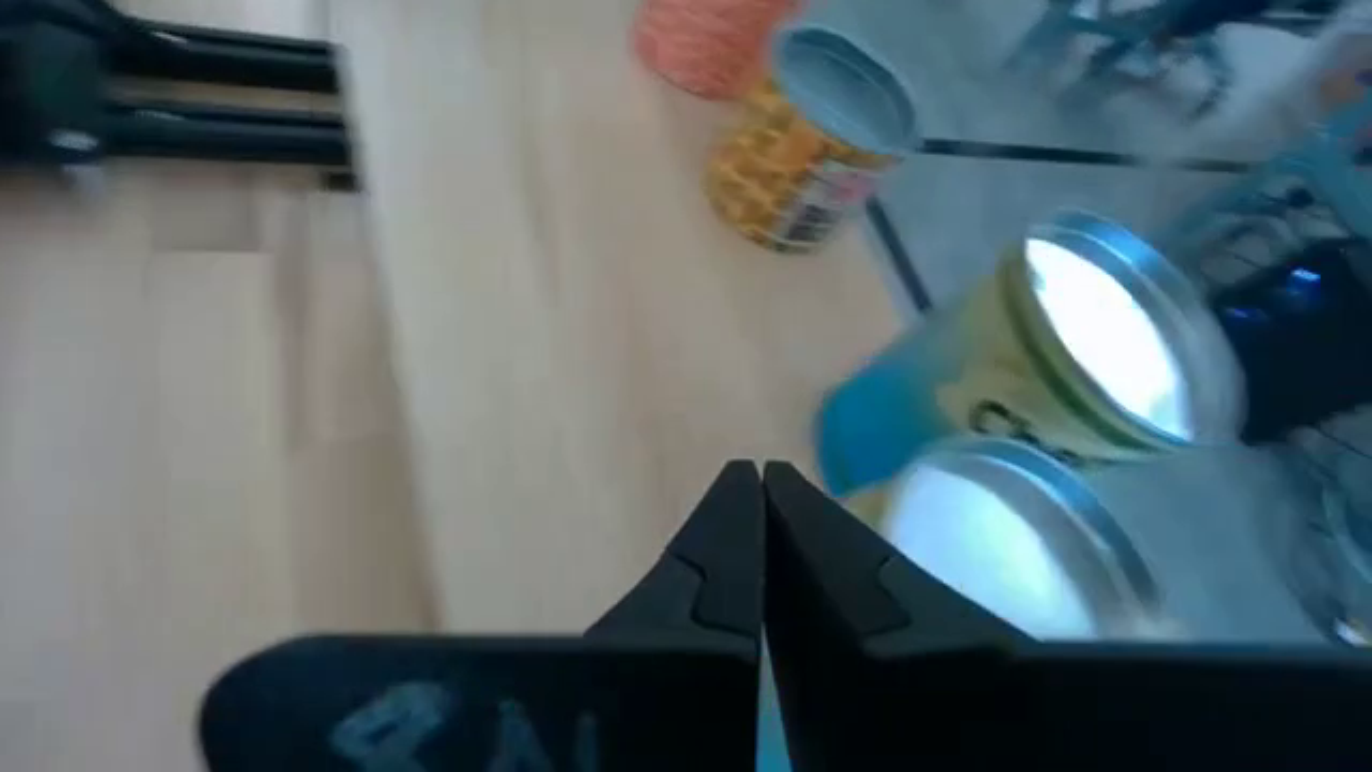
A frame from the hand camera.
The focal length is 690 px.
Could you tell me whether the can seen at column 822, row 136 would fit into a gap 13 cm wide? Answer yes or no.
Yes

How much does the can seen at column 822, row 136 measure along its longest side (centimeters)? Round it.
8 cm

